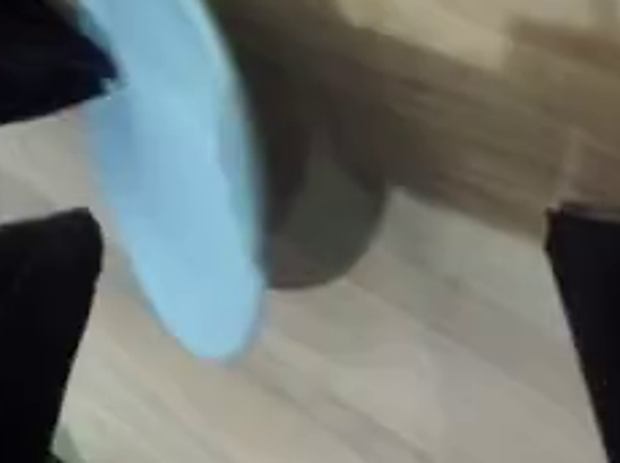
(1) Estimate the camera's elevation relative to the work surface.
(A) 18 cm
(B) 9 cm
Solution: A
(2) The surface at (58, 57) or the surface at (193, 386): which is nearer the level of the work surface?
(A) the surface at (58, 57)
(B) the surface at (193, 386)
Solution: B
